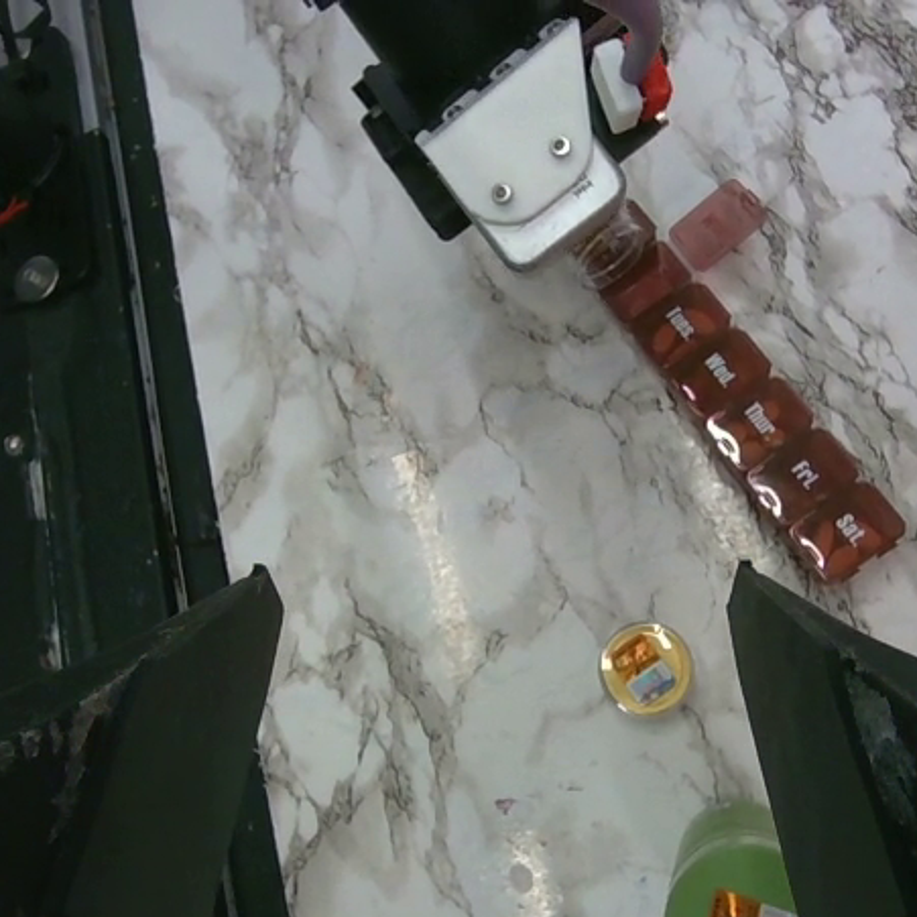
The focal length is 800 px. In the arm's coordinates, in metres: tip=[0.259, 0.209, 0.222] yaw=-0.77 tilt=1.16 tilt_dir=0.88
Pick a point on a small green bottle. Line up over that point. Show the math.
Small green bottle: at (728, 913)
Spot straight below the gripper: (613, 667)
Offset right in the picture ≈ 0.039 m
Offset up in the picture ≈ -0.075 m
Picture right, in the arm's axes = (cos(yaw), sin(yaw)) = (cos(-0.77), sin(-0.77)) = (0.718, -0.696)
Picture up, in the arm's axes = (-sin(yaw), cos(yaw)) = (0.696, 0.718)
Move = offset right · picture right + offset up · picture up = 0.039 · (0.718, -0.696) + (-0.075) · (0.696, 0.718) = (-0.024, -0.081) m
New position = tip + move = (0.259, 0.209) + (-0.024, -0.081) = (0.235, 0.128) m
Distance to move = √((-0.024)² + (-0.081)²) = 0.084 m
Lined up before the move (within 0.02 m)? 0.084 ≥ 0.02, so no
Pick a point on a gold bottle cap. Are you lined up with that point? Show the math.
Gold bottle cap: at (647, 669)
Spot straight below the gripper: (613, 667)
Offset right in the picture ≈ 0.014 m
Offset up in the picture ≈ -0.002 m
Picture right, in the arm's axes = (cos(yaw), sin(yaw)) = (cos(-0.77), sin(-0.77)) = (0.718, -0.696)
Picture up, in the arm's axes = (-sin(yaw), cos(yaw)) = (0.696, 0.718)
Move = offset right · picture right + offset up · picture up = 0.014 · (0.718, -0.696) + (-0.002) · (0.696, 0.718) = (0.009, -0.011) m
New position = tip + move = (0.259, 0.209) + (0.009, -0.011) = (0.268, 0.198) m
Distance to move = √(0.009² + (-0.011)²) = 0.014 m
Lined up (within 0.02 m)? 0.014 < 0.02, so yes
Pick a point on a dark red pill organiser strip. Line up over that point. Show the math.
Dark red pill organiser strip: at (793, 468)
Spot straight below the gripper: (613, 667)
Offset right in the picture ≈ 0.079 m
Offset up in the picture ≈ 0.077 m
Picture right, in the arm's axes = (cos(yaw), sin(yaw)) = (cos(-0.77), sin(-0.77)) = (0.718, -0.696)
Picture up, in the arm's axes = (-sin(yaw), cos(yaw)) = (0.696, 0.718)
Move = offset right · picture right + offset up · picture up = 0.079 · (0.718, -0.696) + 0.077 · (0.696, 0.718) = (0.110, 0.000) m
New position = tip + move = (0.259, 0.209) + (0.110, 0.000) = (0.369, 0.209) m
Distance to move = √(0.110² + 0.000²) = 0.110 m
Lined up before the move (within 0.02 m)? 0.110 ≥ 0.02, so no
